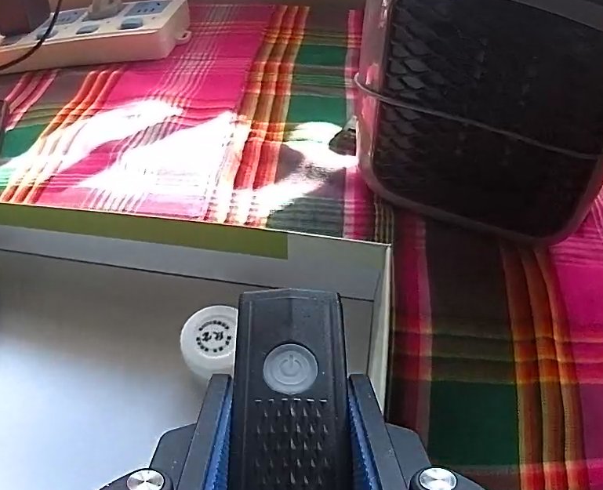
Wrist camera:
For this photo, is the spot at x=345, y=389 or the spot at x=500, y=176 closer to the camera?
The spot at x=345, y=389.
What is the distance between the spot at x=21, y=234 and the spot at x=524, y=382, measured point to point?
Roughly 231 mm.
Does the spot at x=524, y=382 appear closer to the camera than the spot at x=372, y=462 in this picture? (yes/no)
No.
Verify: the spot at x=205, y=481 has smaller depth from the camera than the spot at x=452, y=386. (yes/no)
Yes.
Would you say the spot at x=21, y=234 sits under 100 mm away from the camera? (yes/no)
No.
